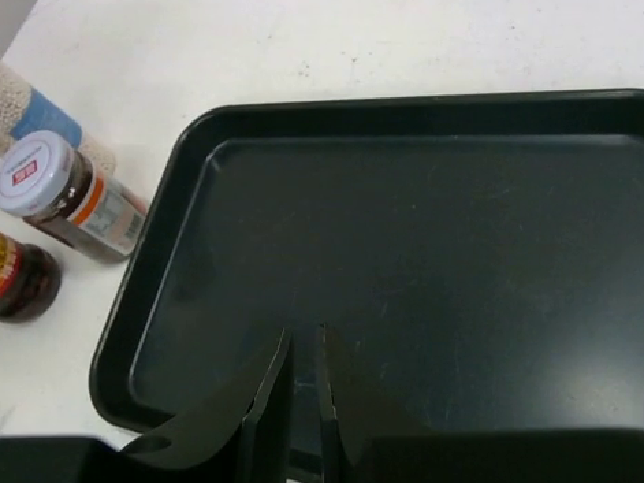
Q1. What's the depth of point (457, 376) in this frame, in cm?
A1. Looks like 28.7 cm.

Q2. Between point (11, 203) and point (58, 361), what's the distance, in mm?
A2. Approximately 128 mm.

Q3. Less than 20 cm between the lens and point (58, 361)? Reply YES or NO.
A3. NO

